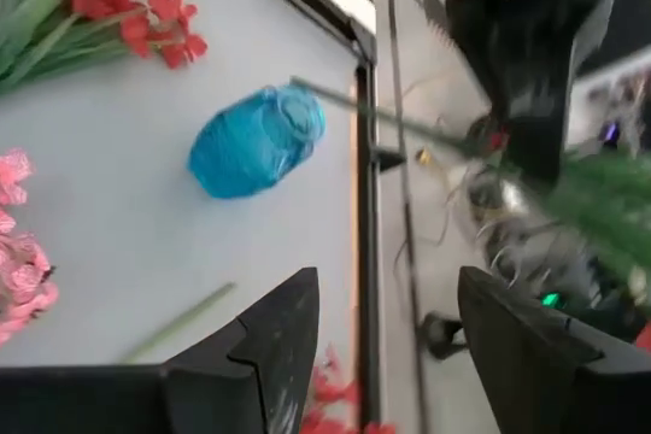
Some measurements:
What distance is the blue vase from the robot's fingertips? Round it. around 22 cm
